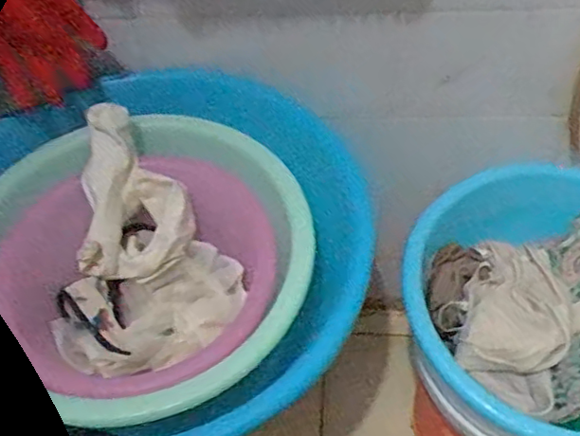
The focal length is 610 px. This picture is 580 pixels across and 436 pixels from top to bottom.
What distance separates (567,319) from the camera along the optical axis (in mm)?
612

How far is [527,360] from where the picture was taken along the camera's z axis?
0.591 m

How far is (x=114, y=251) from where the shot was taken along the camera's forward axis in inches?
27.24

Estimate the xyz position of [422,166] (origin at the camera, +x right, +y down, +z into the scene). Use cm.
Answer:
(18.7, -7.3, 86.5)

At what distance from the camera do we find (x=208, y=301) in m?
0.649

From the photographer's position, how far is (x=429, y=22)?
27.02 inches

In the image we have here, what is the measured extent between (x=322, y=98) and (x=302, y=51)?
93mm

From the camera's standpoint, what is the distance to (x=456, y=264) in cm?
69.1

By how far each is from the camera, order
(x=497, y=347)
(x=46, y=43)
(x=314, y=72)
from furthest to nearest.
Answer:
(x=314, y=72) > (x=46, y=43) > (x=497, y=347)

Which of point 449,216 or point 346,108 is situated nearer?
point 449,216

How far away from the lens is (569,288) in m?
0.643

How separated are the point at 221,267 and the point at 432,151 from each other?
1.165 feet

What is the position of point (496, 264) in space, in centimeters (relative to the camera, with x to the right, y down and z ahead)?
(22.7, 5.2, 67.4)

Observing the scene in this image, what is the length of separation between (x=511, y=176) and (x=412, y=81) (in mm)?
170

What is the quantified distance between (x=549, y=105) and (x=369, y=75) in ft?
0.764

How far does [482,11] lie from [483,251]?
10.55 inches

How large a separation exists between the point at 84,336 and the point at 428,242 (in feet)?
1.338

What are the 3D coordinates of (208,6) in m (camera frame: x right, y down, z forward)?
(-0.081, -0.213, 0.613)

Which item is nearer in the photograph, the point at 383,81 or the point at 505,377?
the point at 505,377

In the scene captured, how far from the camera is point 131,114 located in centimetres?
69.5

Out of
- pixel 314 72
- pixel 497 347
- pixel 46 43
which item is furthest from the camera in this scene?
pixel 314 72

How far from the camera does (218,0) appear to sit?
60.7 cm

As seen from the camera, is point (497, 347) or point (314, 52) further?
point (314, 52)
